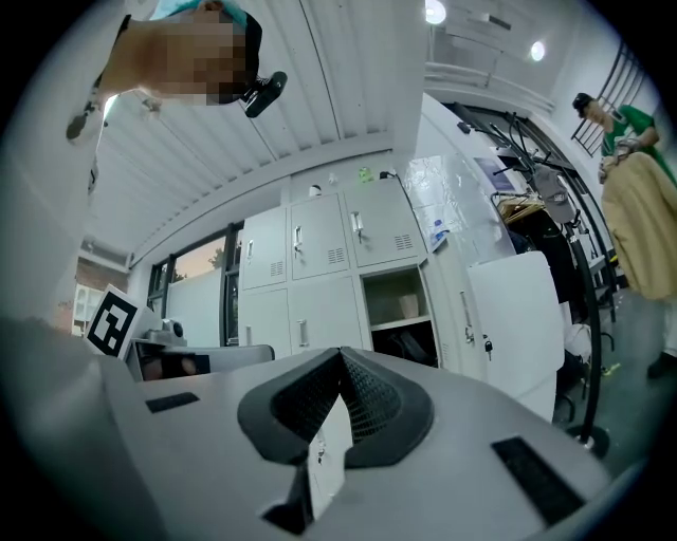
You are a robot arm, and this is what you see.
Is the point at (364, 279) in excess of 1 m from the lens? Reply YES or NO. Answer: NO
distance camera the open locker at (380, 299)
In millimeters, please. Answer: 909 mm
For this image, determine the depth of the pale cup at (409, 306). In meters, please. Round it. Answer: 0.82 m
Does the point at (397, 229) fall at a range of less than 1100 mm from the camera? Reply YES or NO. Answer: YES
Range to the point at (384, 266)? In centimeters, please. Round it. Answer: 62 cm
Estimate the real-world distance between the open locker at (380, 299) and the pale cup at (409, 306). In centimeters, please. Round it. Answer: 17 cm
